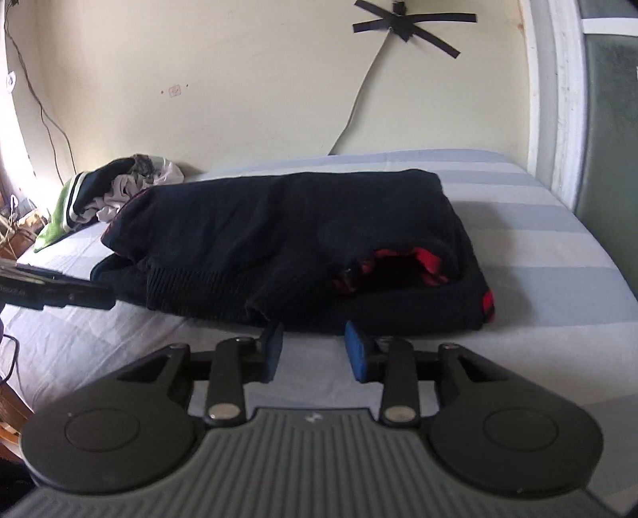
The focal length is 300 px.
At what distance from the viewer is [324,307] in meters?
0.174

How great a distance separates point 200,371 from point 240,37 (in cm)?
64.4

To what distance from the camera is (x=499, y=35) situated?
0.322m

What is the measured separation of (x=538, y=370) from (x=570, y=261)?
0.117 metres

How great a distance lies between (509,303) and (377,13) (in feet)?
1.644

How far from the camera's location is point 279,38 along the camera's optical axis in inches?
18.01

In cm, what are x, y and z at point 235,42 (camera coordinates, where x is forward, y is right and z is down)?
(48.4, -17.6, -45.7)

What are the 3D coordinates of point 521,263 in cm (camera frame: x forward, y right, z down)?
(19.3, 15.5, 0.1)

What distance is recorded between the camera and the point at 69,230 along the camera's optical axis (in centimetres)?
51.3

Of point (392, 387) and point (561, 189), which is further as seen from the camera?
point (561, 189)

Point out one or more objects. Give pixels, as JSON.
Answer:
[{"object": "taped cable", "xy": [364, 81]}]

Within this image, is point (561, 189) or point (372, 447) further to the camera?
point (561, 189)

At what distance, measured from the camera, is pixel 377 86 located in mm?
458

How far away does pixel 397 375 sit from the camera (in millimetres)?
75

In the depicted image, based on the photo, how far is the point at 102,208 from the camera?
52.7 centimetres

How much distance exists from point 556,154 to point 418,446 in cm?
53.6

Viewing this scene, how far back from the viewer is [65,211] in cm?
49.8

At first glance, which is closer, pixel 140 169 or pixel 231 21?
pixel 231 21
